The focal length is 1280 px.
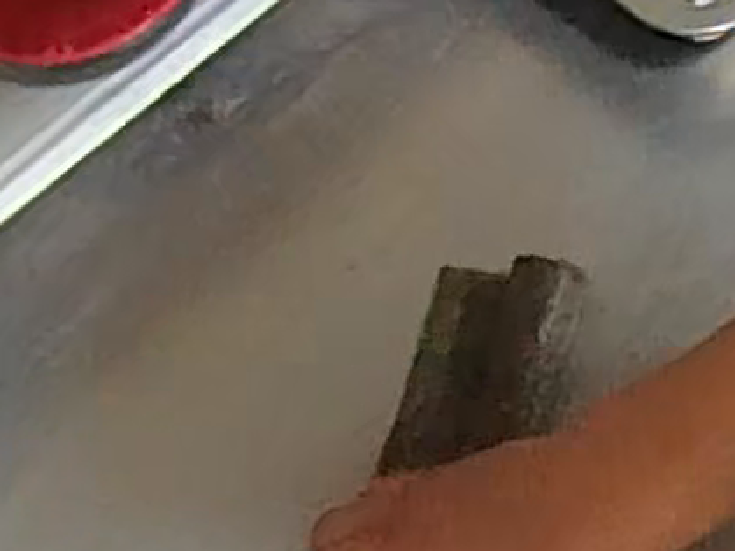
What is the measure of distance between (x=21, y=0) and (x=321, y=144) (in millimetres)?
195

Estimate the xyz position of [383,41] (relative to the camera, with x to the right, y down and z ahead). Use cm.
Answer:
(0.9, -11.7, 65.4)

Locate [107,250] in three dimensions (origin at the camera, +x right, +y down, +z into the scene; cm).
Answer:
(-12.0, -1.2, 63.4)

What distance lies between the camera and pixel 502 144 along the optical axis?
62.4 cm

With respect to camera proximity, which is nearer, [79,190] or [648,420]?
[648,420]

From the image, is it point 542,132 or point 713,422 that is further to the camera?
point 542,132

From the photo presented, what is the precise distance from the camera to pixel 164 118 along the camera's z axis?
2.160 feet

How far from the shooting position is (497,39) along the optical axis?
64.2 centimetres

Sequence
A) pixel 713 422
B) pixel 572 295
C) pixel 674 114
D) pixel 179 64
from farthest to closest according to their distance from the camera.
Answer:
1. pixel 179 64
2. pixel 674 114
3. pixel 572 295
4. pixel 713 422

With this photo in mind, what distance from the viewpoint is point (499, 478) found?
0.453 meters

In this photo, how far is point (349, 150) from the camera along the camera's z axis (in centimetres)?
64.0

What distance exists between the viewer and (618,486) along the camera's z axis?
42.1cm

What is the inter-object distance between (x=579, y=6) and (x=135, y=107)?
0.227m

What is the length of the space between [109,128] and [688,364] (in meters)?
0.346

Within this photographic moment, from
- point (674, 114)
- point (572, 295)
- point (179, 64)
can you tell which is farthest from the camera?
point (179, 64)

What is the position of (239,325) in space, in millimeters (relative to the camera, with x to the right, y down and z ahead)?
(-59, 24, 621)

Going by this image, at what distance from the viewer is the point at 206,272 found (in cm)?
62.9

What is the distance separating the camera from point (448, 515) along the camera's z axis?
0.448 meters

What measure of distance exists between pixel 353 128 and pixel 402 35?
2.15 inches

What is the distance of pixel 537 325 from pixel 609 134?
122 mm

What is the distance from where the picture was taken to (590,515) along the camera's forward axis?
0.423m

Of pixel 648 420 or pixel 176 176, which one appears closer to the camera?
pixel 648 420

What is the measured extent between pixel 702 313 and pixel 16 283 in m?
0.319
